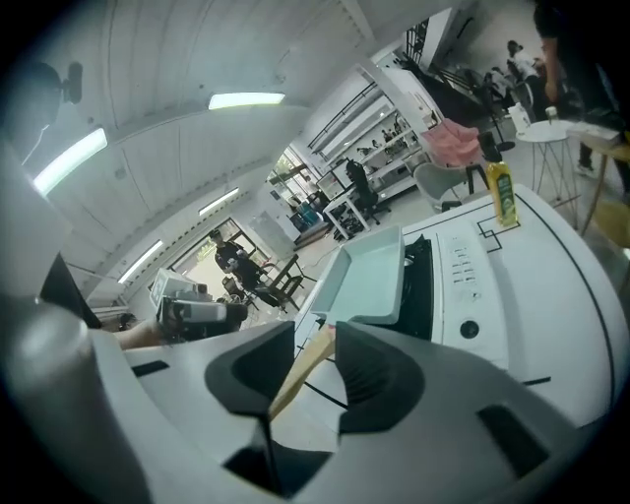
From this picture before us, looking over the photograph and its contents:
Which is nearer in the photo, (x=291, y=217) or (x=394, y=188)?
(x=394, y=188)

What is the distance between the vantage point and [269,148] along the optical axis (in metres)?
3.371

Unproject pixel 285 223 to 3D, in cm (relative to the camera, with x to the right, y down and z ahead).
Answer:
(-108.6, -101.6, 550.2)

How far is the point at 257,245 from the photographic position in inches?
198.28

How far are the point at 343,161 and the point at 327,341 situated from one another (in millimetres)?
2657

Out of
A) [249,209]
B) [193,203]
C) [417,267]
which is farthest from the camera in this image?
[249,209]

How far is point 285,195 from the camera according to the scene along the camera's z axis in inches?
201.12

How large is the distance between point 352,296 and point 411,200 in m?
2.606

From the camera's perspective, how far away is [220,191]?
322.3cm

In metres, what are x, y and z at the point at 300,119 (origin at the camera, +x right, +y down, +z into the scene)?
(-0.341, -3.210, 2.927)

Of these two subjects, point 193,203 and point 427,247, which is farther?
point 193,203

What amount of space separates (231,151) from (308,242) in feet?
10.856

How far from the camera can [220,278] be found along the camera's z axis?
168.63 inches

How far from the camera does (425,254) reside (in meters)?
0.249

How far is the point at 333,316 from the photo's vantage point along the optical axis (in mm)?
215

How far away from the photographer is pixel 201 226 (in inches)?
153.75

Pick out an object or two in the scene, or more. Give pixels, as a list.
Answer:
- handle [304, 369]

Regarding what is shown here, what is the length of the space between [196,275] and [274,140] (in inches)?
177.47
